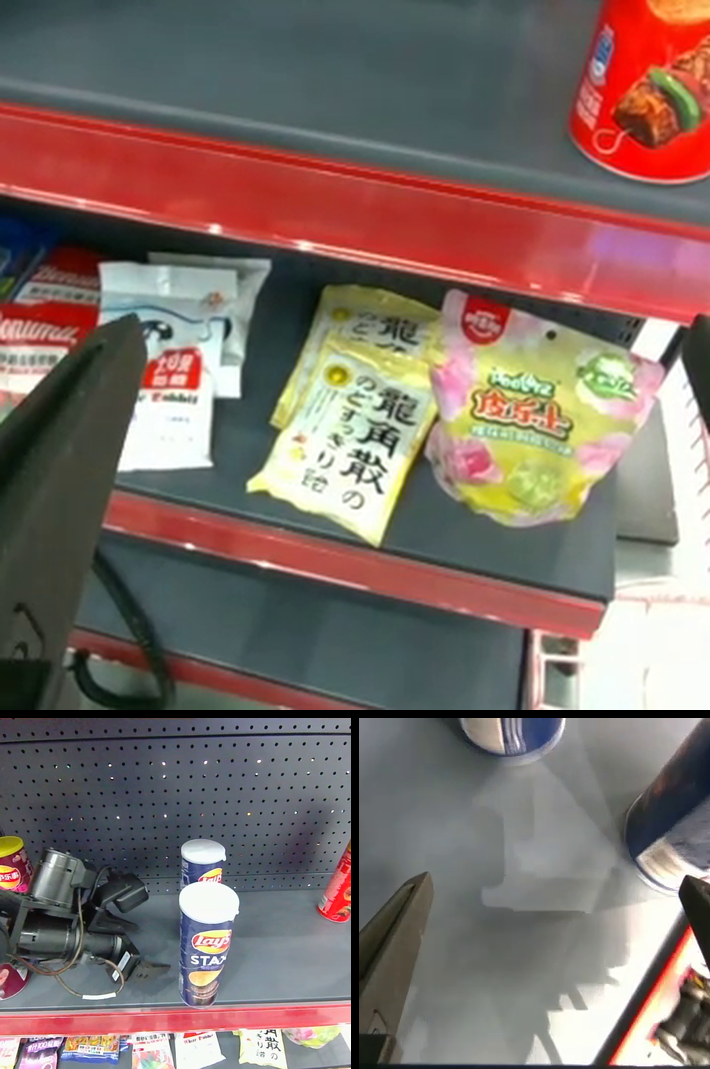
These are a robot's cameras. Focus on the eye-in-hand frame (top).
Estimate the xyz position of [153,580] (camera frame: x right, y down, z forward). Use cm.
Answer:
(-28.8, 32.2, 99.2)

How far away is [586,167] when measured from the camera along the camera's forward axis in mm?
283

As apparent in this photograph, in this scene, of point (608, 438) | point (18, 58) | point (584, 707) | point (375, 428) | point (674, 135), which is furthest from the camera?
point (584, 707)

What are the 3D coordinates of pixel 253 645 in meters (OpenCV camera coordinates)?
(-0.139, 0.396, 0.949)

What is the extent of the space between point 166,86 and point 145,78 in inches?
0.48

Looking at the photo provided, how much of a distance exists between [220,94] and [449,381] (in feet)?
1.058

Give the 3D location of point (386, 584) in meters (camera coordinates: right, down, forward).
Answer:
(0.028, 0.210, 0.635)

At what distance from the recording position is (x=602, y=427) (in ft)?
1.730

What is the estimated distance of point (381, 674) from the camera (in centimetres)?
92.9

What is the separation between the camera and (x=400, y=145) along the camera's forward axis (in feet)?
0.944

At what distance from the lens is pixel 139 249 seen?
82.9 cm

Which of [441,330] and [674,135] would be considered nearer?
[674,135]

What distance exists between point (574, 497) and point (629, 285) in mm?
355

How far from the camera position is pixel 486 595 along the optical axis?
0.617 metres

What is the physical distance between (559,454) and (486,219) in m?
0.325

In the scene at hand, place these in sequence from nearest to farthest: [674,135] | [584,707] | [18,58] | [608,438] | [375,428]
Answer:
[674,135]
[18,58]
[608,438]
[375,428]
[584,707]

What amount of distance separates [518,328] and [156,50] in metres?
0.324

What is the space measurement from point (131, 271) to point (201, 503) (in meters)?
0.254

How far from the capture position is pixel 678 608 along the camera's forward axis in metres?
1.084

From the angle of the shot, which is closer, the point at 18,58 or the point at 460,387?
the point at 18,58

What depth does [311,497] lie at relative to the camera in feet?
2.049

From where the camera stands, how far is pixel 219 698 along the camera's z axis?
1.001 m

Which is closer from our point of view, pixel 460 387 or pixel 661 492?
pixel 460 387
